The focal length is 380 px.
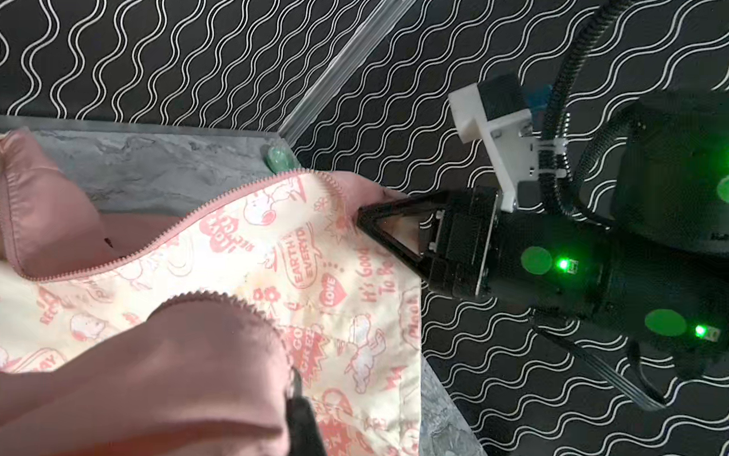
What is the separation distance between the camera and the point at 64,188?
330 mm

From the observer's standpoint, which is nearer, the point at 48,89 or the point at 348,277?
the point at 348,277

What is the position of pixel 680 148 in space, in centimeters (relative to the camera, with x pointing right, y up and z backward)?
(13.6, 3.4, -19.9)

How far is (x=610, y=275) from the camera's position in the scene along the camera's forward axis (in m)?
0.232

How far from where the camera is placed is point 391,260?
31.6cm

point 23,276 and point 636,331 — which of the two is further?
point 23,276

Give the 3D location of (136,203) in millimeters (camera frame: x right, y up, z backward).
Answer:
(-299, 29, -449)

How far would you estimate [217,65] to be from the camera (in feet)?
1.822

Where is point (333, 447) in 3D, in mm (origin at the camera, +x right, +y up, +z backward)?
(-29, -164, -320)

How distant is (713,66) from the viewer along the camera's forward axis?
21.91 inches

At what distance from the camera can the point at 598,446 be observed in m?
0.680

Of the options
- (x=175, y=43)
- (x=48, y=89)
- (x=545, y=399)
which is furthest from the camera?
(x=545, y=399)

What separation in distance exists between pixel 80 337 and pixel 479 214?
0.316 meters

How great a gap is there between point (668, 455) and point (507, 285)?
0.564 meters

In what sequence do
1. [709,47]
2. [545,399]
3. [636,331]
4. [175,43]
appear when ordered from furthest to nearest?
[545,399] > [709,47] > [175,43] > [636,331]

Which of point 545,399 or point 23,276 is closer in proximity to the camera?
point 23,276

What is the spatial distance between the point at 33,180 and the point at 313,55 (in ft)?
1.707

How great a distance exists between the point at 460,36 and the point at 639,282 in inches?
22.40

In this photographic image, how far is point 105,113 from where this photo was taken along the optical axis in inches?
18.78

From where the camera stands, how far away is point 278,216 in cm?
27.0

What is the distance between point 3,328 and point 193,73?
414mm

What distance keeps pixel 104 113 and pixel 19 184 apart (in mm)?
211

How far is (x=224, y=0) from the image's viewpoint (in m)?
0.476
